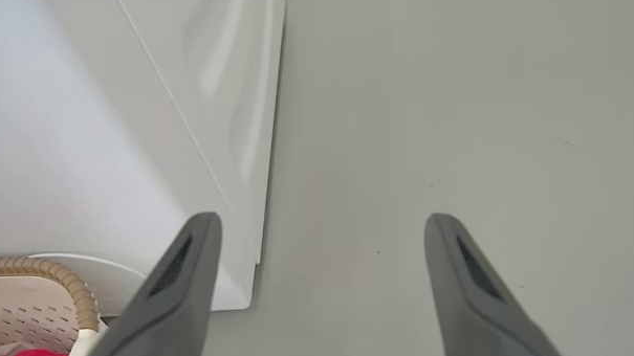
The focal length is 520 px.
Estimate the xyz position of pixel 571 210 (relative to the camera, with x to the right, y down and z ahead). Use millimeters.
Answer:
(211, 27, 430)

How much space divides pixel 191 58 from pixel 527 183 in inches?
12.03

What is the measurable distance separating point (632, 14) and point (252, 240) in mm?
479

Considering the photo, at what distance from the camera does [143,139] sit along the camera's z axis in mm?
255

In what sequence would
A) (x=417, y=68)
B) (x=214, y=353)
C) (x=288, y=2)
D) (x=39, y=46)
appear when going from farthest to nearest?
(x=288, y=2), (x=417, y=68), (x=214, y=353), (x=39, y=46)

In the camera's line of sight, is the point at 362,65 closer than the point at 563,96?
No

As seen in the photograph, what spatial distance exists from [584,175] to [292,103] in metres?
0.297

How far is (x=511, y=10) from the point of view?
0.596m

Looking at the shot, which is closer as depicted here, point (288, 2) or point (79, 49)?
point (79, 49)

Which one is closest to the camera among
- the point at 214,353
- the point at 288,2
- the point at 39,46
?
the point at 39,46

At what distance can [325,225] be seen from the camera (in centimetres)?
46.7

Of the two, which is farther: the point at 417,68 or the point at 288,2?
the point at 288,2

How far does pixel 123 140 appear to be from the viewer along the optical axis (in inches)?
9.60

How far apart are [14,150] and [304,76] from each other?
0.385 m

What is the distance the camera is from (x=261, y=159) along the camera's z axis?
473mm

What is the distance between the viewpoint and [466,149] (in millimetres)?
487

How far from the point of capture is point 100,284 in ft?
1.195

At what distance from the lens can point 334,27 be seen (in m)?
0.641

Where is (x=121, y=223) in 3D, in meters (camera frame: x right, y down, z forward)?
(-0.116, 0.027, 0.303)

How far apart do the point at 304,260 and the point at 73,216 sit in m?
0.207

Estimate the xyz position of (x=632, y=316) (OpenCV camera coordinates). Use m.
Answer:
(0.224, 0.098, 0.372)

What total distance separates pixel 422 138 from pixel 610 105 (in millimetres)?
178

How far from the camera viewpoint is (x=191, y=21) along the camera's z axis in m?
0.327
